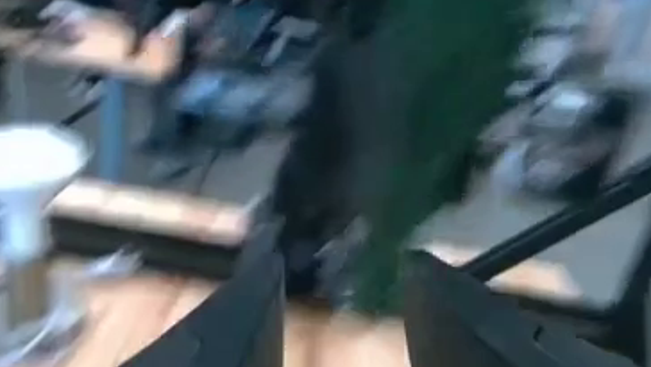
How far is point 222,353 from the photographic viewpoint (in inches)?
2.59

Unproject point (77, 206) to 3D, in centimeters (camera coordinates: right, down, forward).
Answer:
(-30.2, 2.8, 69.0)

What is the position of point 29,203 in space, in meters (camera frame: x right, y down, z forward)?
(-0.228, 0.015, 0.433)

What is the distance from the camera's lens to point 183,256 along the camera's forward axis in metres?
0.630

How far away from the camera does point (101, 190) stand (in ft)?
2.462

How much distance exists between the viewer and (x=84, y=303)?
0.532 m

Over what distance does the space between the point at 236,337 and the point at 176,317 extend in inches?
20.20

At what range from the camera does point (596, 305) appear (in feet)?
2.235

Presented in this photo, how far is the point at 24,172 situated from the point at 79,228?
0.233 meters

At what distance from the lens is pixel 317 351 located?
0.547 meters

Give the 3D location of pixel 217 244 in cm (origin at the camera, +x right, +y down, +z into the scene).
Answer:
(-12.5, 7.0, 66.3)

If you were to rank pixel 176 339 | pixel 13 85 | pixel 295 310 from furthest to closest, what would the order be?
1. pixel 13 85
2. pixel 295 310
3. pixel 176 339

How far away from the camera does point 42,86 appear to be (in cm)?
337.9

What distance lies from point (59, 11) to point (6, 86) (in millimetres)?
1499

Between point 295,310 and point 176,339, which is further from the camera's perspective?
point 295,310

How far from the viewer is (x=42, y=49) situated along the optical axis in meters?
1.696

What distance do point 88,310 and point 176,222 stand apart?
18.5 cm

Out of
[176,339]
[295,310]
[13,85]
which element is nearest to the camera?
[176,339]

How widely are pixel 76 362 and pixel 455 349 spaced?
0.469 meters

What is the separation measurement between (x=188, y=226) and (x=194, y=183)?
81.37 inches

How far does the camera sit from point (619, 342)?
63.7 centimetres

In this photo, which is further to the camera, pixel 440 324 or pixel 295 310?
pixel 295 310
